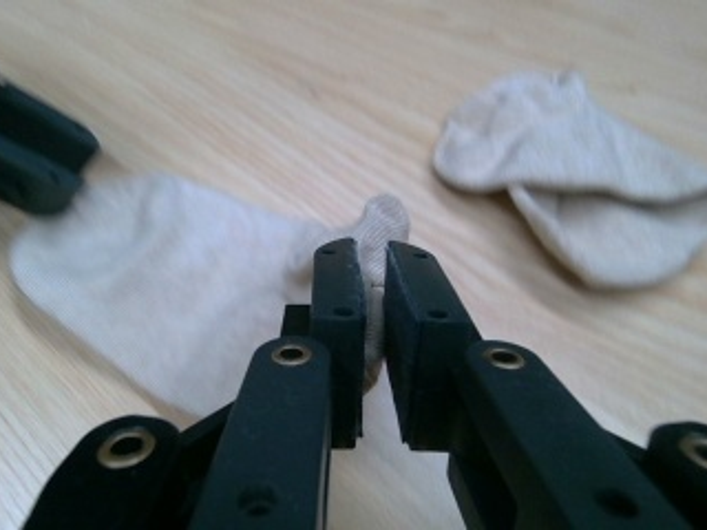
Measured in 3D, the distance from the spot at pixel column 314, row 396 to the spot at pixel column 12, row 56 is 30.1 centimetres.
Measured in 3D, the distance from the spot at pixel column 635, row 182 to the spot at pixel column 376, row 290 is 13.7 centimetres.
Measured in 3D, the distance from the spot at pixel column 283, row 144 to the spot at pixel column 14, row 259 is 11.9 centimetres.
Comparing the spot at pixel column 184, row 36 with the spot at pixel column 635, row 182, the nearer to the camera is the spot at pixel column 635, row 182.
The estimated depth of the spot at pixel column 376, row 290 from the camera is 10.3 centimetres.
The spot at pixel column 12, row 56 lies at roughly 25.8 centimetres from the camera.
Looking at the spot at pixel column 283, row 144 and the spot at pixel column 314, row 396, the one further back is the spot at pixel column 283, row 144.
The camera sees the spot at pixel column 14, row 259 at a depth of 17.3 centimetres.
